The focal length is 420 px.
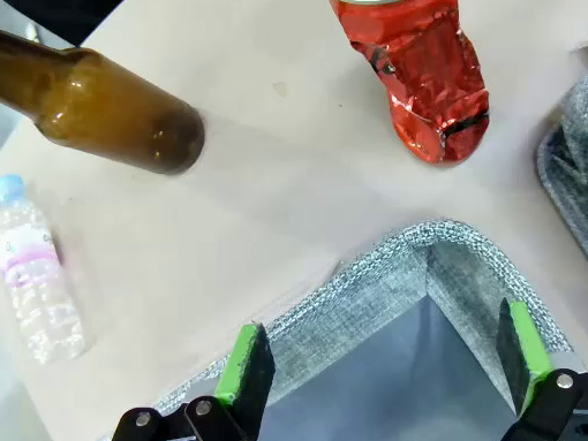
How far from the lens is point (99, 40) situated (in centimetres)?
32.6

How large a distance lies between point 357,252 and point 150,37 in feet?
0.781

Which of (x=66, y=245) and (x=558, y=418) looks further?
(x=66, y=245)

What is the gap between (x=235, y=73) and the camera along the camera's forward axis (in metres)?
0.278

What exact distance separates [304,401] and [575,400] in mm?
185

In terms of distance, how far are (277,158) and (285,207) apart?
0.032 m

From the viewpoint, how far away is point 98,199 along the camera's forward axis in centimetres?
30.8

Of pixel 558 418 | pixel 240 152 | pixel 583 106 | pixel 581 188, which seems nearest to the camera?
pixel 558 418

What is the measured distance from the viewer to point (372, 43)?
0.463ft

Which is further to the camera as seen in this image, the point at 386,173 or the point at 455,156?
the point at 386,173

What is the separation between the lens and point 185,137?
0.262 m

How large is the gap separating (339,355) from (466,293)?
80 millimetres

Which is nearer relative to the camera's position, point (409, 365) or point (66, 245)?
point (409, 365)

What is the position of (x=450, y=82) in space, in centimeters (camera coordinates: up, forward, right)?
(5.9, 16.4, 6.7)

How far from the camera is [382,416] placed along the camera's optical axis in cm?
22.3

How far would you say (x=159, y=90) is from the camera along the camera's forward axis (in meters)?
0.238

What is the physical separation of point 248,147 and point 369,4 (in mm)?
157

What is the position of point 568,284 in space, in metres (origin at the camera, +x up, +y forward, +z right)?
(-0.038, 0.202, 0.158)

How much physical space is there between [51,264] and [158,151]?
0.530 ft

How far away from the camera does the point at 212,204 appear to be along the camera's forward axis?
275 millimetres

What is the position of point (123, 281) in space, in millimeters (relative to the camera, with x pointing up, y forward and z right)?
(-46, 294, -128)

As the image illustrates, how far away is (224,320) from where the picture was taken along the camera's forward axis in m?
0.266

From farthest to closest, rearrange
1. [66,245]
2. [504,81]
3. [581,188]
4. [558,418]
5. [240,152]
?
[66,245] > [240,152] > [504,81] > [581,188] > [558,418]
